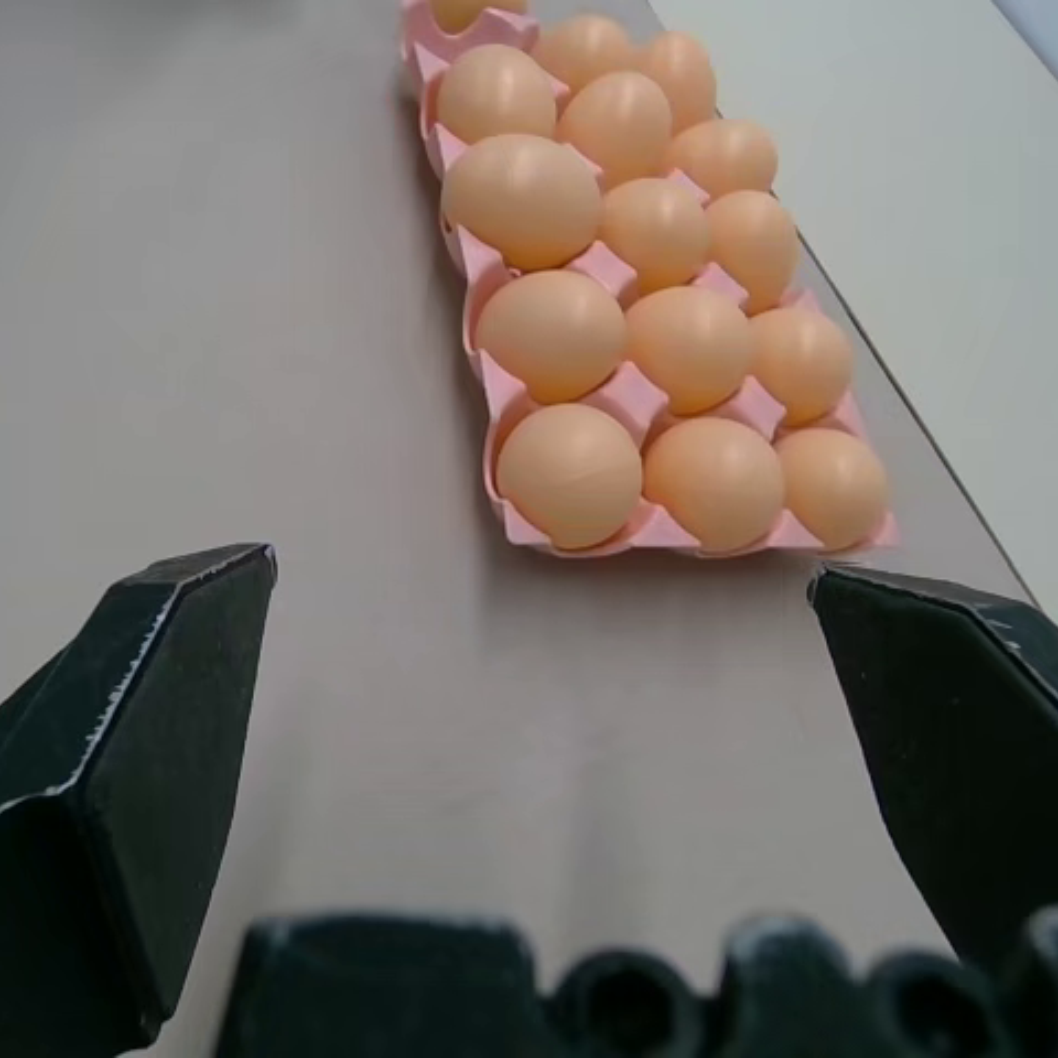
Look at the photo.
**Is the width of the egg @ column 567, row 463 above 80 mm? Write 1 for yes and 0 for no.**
0

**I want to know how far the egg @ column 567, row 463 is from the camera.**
219 mm.

